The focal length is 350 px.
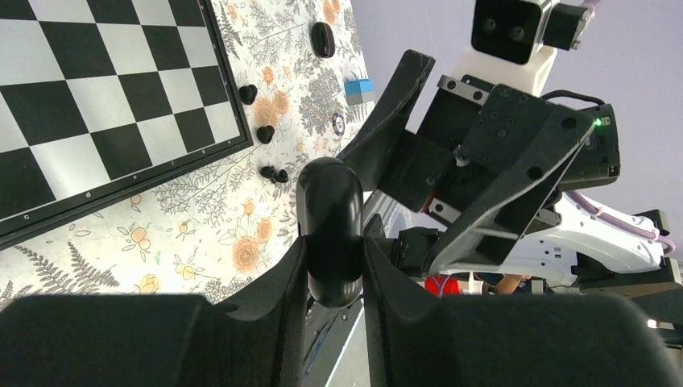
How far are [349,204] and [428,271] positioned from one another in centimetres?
5.9

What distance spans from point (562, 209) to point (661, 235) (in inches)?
7.07

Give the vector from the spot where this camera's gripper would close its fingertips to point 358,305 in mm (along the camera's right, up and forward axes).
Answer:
(29, -177, 480)

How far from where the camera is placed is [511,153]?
0.210 m

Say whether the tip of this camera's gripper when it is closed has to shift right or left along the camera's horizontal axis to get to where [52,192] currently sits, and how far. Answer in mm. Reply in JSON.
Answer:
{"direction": "left", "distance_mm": 181}

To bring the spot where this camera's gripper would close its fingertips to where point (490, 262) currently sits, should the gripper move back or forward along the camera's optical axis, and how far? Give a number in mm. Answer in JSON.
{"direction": "forward", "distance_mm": 62}

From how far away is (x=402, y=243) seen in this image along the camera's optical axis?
1.961ft

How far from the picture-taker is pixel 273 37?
17.97 inches

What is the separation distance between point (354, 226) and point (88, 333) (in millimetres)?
107

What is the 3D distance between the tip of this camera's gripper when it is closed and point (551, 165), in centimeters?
12.3

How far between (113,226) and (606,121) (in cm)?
37.4

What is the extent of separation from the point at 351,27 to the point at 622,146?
587 mm

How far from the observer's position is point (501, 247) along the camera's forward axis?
0.701ft

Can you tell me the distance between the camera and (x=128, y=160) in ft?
0.850

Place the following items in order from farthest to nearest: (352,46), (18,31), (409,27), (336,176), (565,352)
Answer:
(409,27), (352,46), (18,31), (336,176), (565,352)

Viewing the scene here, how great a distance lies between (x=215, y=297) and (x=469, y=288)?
43.81 inches

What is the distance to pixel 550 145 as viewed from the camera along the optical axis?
0.186 meters

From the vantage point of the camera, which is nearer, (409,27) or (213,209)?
(213,209)

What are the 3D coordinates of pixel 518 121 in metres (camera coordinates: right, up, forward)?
(0.106, 0.046, 0.207)

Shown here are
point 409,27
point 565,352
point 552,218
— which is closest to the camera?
point 565,352

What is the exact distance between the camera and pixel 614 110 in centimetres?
65.6

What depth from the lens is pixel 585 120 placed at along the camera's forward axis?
181 mm

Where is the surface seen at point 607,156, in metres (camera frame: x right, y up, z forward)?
(0.190, 0.029, 0.246)

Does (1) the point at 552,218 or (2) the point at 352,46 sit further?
(2) the point at 352,46

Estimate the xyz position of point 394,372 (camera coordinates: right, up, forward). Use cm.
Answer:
(1.0, -3.3, 6.6)

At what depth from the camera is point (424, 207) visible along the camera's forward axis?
9.74 inches

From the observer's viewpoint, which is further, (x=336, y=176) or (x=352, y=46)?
(x=352, y=46)
